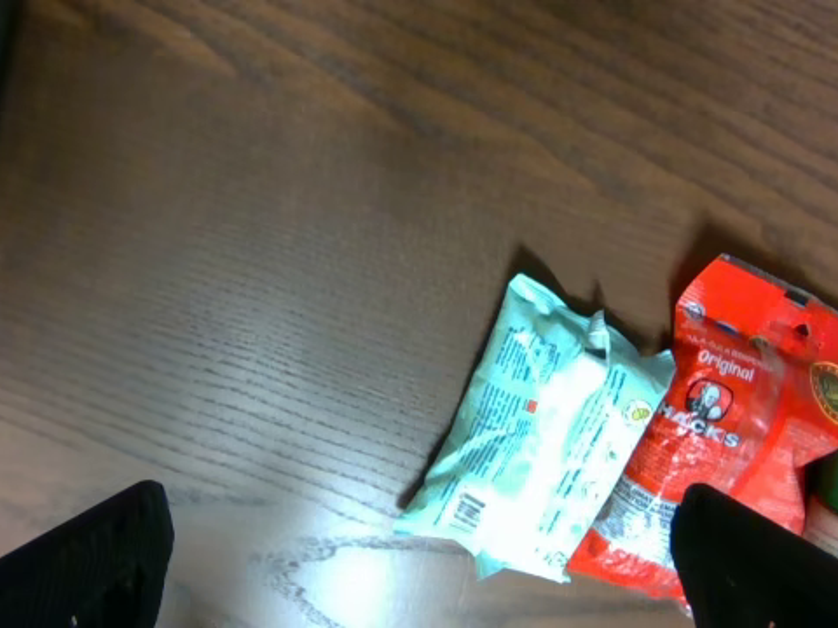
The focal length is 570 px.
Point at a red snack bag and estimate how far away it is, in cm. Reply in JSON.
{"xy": [791, 375], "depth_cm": 23.7}
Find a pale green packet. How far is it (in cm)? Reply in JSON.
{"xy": [566, 391], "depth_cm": 23.7}
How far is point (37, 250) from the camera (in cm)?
24.3
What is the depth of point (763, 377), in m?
0.234
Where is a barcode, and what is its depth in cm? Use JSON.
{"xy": [470, 508], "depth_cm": 25.1}
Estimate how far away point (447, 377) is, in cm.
26.2
